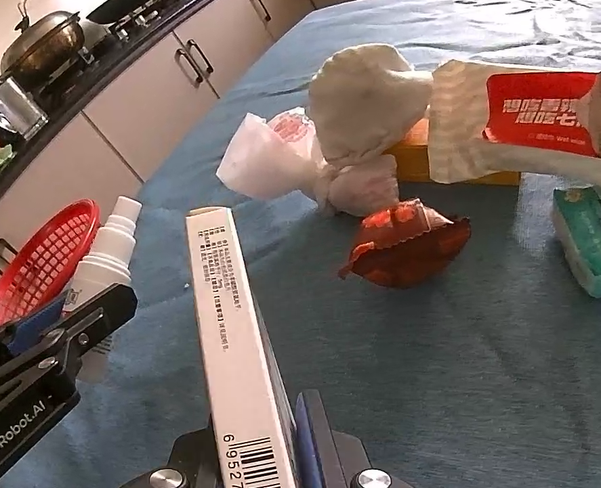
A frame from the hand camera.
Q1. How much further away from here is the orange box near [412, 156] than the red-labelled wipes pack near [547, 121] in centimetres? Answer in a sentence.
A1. The depth gap between the red-labelled wipes pack near [547, 121] and the farther orange box near [412, 156] is 5.5 cm.

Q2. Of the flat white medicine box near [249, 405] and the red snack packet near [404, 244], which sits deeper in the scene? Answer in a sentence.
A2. Of the flat white medicine box near [249, 405] and the red snack packet near [404, 244], the one farther from the camera is the red snack packet.

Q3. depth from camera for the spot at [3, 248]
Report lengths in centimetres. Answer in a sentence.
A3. The distance from the camera to the spot at [3, 248] is 74.7 cm.

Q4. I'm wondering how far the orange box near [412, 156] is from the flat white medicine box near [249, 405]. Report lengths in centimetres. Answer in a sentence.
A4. The 3D distance between the flat white medicine box near [249, 405] and the orange box near [412, 156] comes to 16.5 cm.

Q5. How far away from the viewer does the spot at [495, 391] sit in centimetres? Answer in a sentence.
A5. Looking through the camera, the spot at [495, 391] is about 13.6 cm away.

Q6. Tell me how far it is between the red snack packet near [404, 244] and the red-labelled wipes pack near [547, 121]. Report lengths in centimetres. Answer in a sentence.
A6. The segment joining the red snack packet near [404, 244] and the red-labelled wipes pack near [547, 121] has a length of 9.1 cm.

